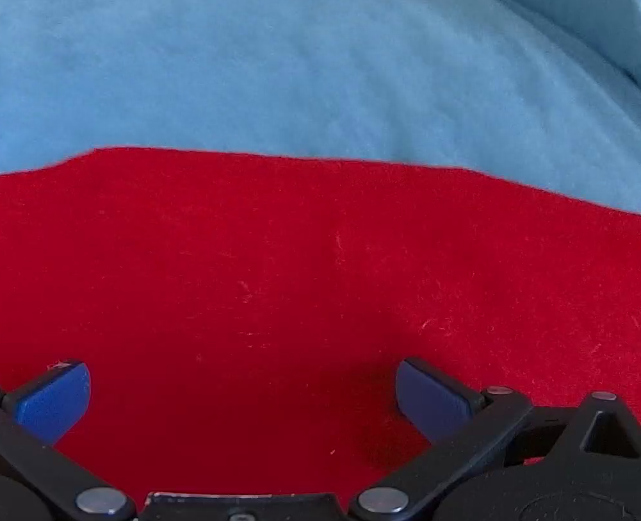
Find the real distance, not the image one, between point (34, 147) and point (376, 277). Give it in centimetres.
roughly 18.0 centimetres
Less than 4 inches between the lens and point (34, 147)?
no
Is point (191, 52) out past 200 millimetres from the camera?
yes
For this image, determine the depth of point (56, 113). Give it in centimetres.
About 22.5 centimetres.
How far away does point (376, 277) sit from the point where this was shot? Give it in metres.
0.165 metres or so.
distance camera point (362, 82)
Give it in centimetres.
Somewhere near 25.1 centimetres.
